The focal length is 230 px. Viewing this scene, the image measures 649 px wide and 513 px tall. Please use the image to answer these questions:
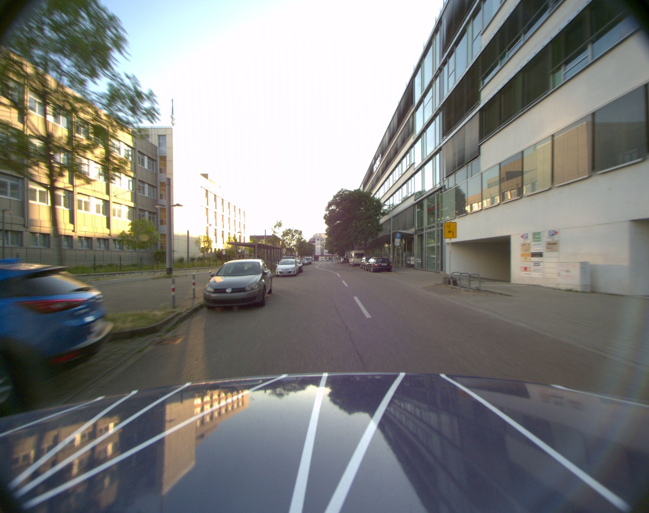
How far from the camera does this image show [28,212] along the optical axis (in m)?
22.8

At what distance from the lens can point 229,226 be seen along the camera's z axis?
7047 cm

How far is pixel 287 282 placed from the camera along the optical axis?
584 inches

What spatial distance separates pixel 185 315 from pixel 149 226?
30252mm

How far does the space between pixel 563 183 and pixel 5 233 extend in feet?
136

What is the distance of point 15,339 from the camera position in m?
2.22

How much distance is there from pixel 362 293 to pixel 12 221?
33.8 meters

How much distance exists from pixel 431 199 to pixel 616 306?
16.5 meters

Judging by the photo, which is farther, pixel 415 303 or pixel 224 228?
pixel 224 228

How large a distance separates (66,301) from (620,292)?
43.2ft

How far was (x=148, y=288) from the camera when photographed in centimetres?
1064

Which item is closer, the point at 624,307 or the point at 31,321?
the point at 31,321

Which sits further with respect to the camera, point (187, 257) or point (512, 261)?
point (187, 257)

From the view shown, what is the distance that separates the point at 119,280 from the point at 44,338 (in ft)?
45.1

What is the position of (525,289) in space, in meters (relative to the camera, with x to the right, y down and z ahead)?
(8.34, 1.26, 9.50)

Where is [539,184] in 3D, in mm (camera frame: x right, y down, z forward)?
(9129, -3192, 9726)

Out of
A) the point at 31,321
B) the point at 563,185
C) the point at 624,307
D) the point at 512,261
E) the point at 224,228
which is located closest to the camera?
the point at 31,321

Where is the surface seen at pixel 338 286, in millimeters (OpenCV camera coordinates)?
(695, 1466, 12122)

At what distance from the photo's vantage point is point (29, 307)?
2395 mm

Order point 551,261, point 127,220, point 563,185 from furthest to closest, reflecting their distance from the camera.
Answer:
1. point 127,220
2. point 551,261
3. point 563,185

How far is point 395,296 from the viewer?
8.86 m

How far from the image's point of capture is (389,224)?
3281 cm

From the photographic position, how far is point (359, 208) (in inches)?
1111
